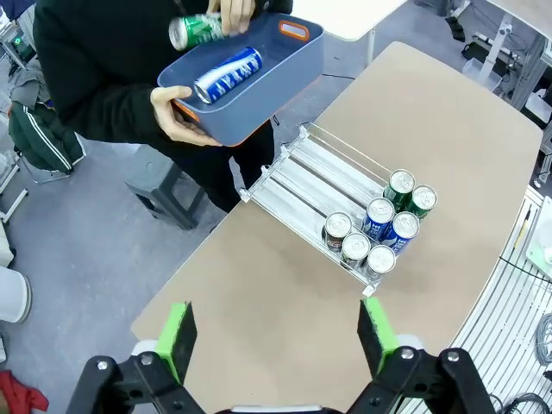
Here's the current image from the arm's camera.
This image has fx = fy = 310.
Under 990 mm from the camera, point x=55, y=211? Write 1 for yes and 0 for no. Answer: 0
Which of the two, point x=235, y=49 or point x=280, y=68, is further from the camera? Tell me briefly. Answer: Point x=235, y=49, I'd say.
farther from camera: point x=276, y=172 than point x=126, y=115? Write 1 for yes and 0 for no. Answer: 1
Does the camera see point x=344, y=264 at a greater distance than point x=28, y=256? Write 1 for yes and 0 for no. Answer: 0
